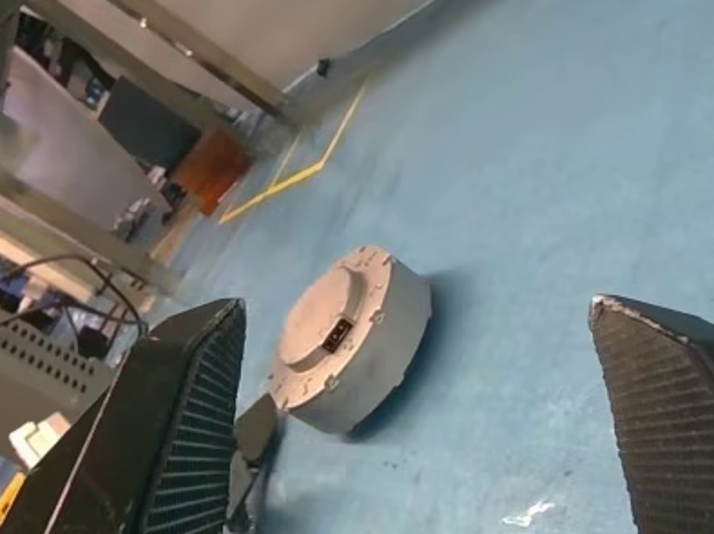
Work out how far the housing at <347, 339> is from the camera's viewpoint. 34.0 cm
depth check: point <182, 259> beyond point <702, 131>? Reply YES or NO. YES
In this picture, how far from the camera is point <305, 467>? 38.1 cm
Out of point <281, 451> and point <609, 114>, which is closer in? point <609, 114>
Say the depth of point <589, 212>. 30.3 cm
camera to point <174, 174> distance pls 108.1 cm
